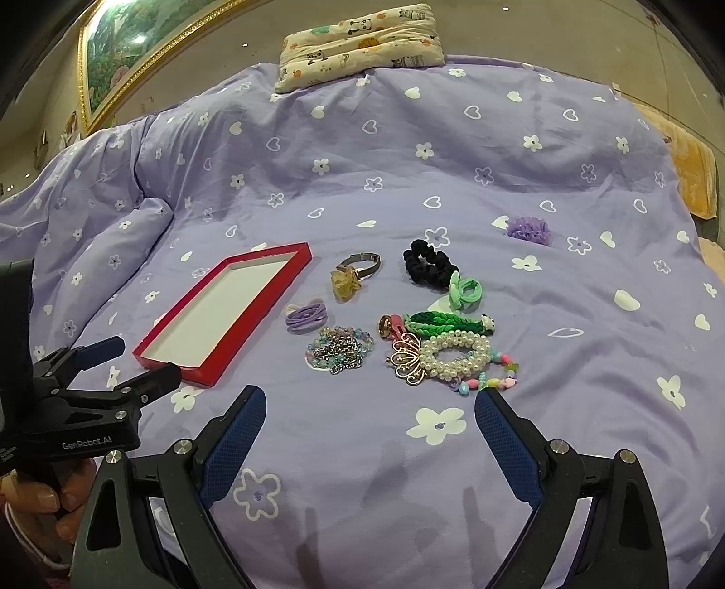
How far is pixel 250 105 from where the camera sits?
21.24 inches

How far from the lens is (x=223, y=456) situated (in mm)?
71

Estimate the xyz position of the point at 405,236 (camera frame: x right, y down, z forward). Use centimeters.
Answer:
(5.9, -11.9, 43.3)

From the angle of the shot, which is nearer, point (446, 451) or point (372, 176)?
point (446, 451)

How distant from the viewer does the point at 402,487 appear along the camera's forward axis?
15.0cm

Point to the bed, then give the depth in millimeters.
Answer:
(453, 159), 518 millimeters

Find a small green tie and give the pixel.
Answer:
[467, 292]

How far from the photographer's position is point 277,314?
1.158 ft

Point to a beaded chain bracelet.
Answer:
(340, 351)

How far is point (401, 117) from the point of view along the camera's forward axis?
0.526 m

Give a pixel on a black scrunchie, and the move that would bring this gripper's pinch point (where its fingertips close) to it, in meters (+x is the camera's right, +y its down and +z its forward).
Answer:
(428,267), offset (0.071, -0.088, 0.199)

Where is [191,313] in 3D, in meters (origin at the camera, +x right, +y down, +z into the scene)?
(-0.315, 0.005, 0.425)

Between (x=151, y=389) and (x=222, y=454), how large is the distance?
0.329 feet

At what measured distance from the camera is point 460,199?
498 mm

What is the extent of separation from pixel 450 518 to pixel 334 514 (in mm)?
73

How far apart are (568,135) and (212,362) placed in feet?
2.460

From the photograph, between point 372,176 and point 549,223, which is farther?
point 372,176

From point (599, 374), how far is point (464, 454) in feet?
0.478

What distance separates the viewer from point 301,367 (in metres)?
0.268

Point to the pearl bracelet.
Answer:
(458, 358)

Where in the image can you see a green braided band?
(447,322)

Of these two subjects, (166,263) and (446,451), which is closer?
(446,451)

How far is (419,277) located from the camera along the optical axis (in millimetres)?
336
